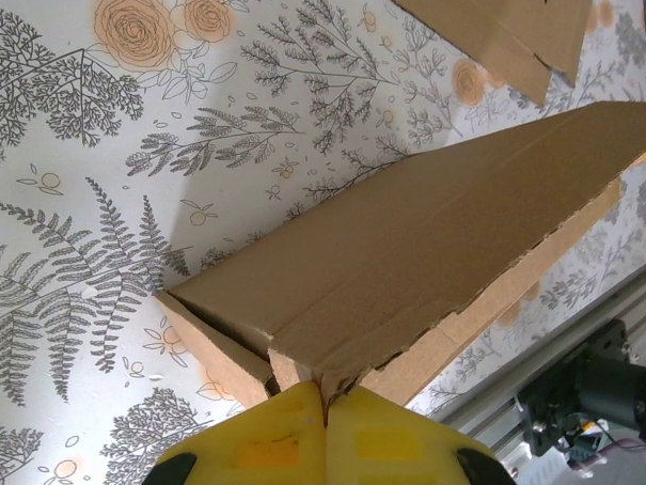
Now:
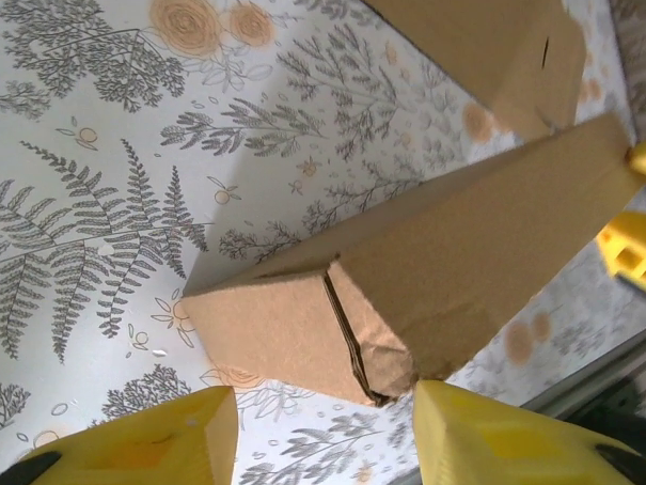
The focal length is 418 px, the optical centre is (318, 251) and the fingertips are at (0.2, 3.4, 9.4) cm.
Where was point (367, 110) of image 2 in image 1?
[345, 92]
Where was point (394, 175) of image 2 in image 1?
[377, 159]
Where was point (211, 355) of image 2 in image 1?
[206, 370]
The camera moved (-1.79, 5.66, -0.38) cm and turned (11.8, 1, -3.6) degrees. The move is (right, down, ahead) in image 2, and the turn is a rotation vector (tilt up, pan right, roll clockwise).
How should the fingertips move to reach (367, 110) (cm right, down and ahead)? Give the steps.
In image 1: (345, 92)
Lens distortion: small
Corrected for the turn = (345, 92) rotated by (-11.8, -1, 3.6) degrees = (343, 186)
Disparity in y = 186 − 110 = 76 px
Pixels from centre = 186 − 251 = -65 px
Depth = (focal length × move down − pixels from centre × move ahead) / disparity = (418 × 5.66 − (-65) × (-0.38)) / 76 = (2365.88 − 24.7) / 76 = 2341.18 / 76 = 30.8 cm
Right of the camera = (x − centre x) × depth / focal length = (367 − 318) × 30.8 / 418 = 3.6 cm
Down from the camera = (y − centre y) × depth / focal length = (110 − 251) × 30.8 / 418 = -10.4 cm
From the fingertips = (right, down, depth) − fingertips = (3.6, -10.4, 30.8) − (0.2, 3.4, 9.4) = (3.4, -13.8, 21.4) cm
Is that point where the fingertips would close? no
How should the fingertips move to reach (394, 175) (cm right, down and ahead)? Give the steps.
In image 1: (377, 159)
Lens distortion: small
Corrected for the turn = (377, 159) rotated by (-11.8, -1, 3.6) degrees = (371, 250)
Disparity in y = 250 − 175 = 75 px
Pixels from centre = 250 − 251 = -1 px
Depth = (focal length × move down − pixels from centre × move ahead) / disparity = (418 × 5.66 − (-1) × (-0.38)) / 75 = (2365.88 − 0.38) / 75 = 2365.5 / 75 = 31.5 cm
Right of the camera = (x − centre x) × depth / focal length = (394 − 318) × 31.5 / 418 = 5.7 cm
Down from the camera = (y − centre y) × depth / focal length = (175 − 251) × 31.5 / 418 = -5.7 cm
From the fingertips = (right, down, depth) − fingertips = (5.7, -5.7, 31.5) − (0.2, 3.4, 9.4) = (5.5, -9.1, 22.1) cm
Is that point where the fingertips would close? no
